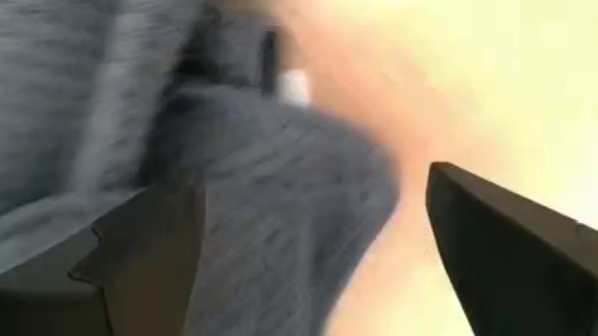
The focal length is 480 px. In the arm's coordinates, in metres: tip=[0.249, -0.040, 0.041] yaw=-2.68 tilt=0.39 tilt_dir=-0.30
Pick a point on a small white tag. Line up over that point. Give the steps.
Small white tag: pixel (293, 88)
Spot straight below the gripper: (351, 153)
Gap right in the image ≈ -0.018 m
Gap up in the image ≈ 0.019 m
Image right, in the arm's axes = (cos(yaw), sin(yaw)) = (cos(-2.68), sin(-2.68)) = (-0.895, -0.445)
Image up, in the arm's axes = (-sin(yaw), cos(yaw)) = (0.445, -0.895)
Move = gap right × image right + gap up × image up = -0.018 × (-0.895, -0.445) + 0.019 × (0.445, -0.895) = (0.025, -0.009) m
Goal = tip + move = (0.249, -0.040) + (0.025, -0.009) = (0.274, -0.049) m
Distance to move = √(0.025² + (-0.009)²) = 0.027 m
Already lined up (within 0.02 m)? 0.027 ≥ 0.02, so no
